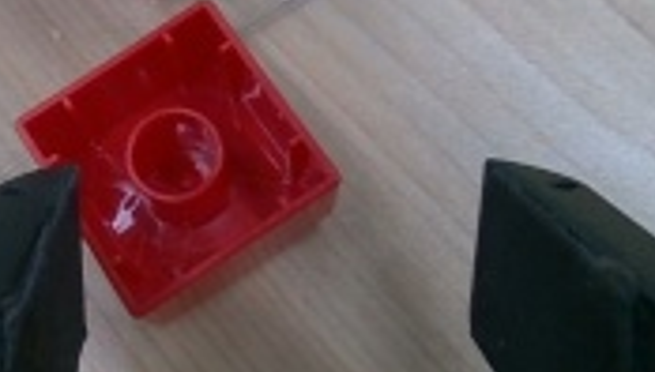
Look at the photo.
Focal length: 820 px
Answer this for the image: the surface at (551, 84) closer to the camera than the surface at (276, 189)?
No
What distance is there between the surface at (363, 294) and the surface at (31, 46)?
About 6.8 cm
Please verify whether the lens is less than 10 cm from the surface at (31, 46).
No
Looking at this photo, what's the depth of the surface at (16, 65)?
About 13.0 cm
